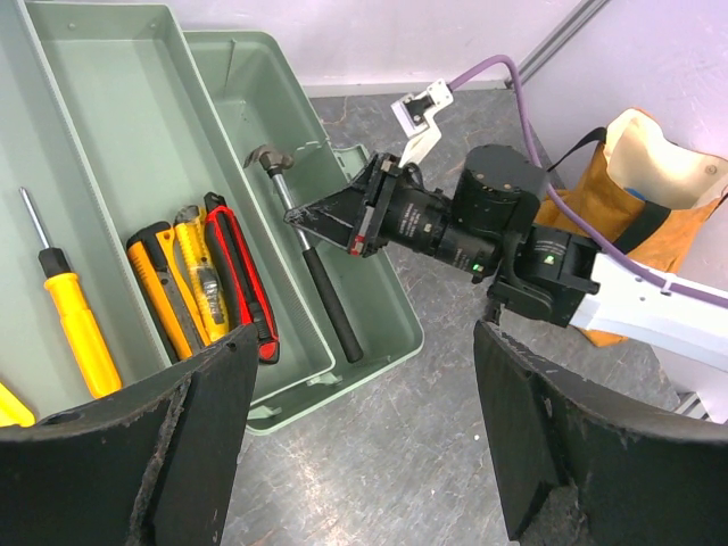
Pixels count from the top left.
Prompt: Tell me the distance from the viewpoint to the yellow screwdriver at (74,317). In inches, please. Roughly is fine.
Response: around 10 inches

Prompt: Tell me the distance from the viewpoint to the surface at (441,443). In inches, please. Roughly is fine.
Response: around 23 inches

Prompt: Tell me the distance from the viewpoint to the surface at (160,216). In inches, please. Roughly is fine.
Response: around 15 inches

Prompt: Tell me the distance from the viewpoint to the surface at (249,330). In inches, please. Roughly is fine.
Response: around 6 inches

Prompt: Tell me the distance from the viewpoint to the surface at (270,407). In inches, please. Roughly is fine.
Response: around 16 inches

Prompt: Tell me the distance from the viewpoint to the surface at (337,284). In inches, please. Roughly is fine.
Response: around 22 inches

